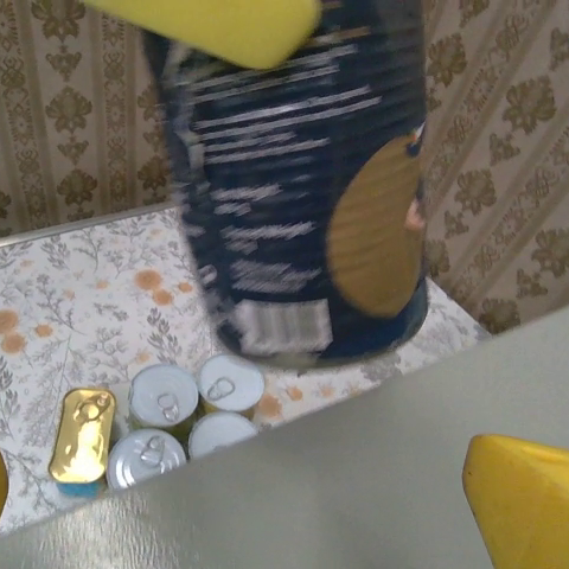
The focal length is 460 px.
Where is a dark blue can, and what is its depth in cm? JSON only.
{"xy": [295, 172], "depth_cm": 10.6}
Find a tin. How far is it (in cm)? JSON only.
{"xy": [146, 453], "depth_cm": 44.6}
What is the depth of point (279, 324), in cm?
12.3
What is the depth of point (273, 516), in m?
0.144
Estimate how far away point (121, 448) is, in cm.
44.5
